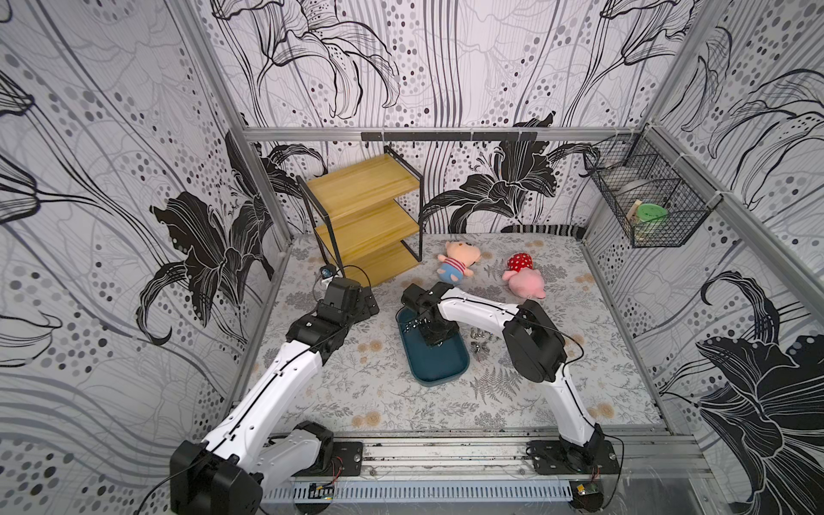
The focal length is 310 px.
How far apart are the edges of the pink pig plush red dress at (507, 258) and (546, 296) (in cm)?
18.3
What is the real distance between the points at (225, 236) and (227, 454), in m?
0.66
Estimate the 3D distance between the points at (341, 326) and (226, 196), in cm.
58.7
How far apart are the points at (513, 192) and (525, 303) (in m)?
0.66
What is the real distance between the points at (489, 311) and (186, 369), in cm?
73.3
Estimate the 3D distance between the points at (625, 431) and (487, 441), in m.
0.36
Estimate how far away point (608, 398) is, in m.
0.84
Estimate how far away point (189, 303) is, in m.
0.76
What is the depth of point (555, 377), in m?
0.58
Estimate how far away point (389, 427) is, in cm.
80.6
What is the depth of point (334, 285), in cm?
58.6
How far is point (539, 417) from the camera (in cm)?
81.3
